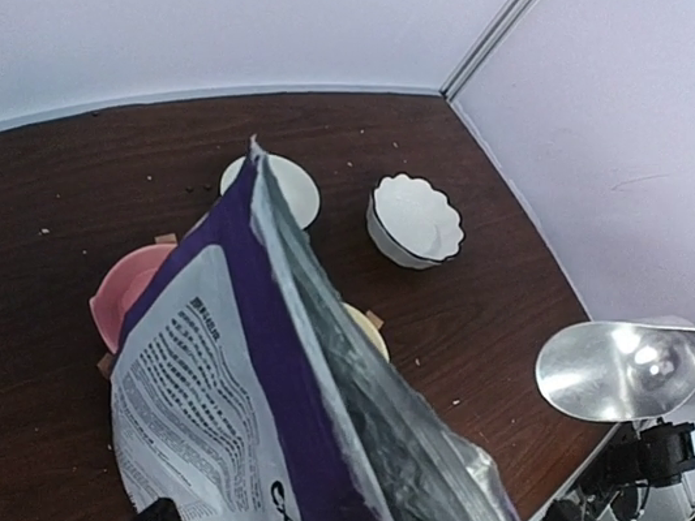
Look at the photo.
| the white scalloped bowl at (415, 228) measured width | 13.2cm |
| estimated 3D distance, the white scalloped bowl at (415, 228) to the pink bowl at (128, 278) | 37.4cm |
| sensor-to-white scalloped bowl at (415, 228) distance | 59.0cm |
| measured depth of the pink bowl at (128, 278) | 36.8cm |
